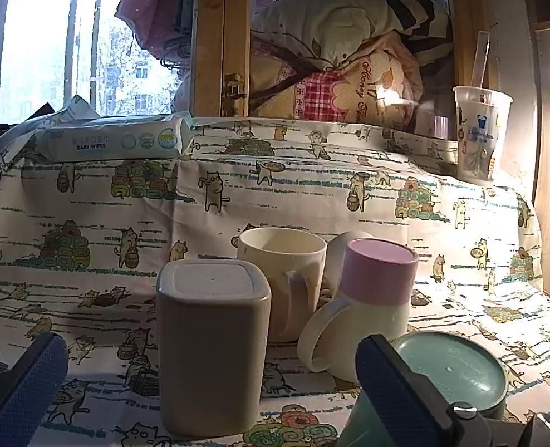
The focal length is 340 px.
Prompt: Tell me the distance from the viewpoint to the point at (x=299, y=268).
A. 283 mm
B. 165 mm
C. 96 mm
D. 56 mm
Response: A

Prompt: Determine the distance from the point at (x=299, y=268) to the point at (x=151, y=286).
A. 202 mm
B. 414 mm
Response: A

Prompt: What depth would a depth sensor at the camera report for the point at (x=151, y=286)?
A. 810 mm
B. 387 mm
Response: B

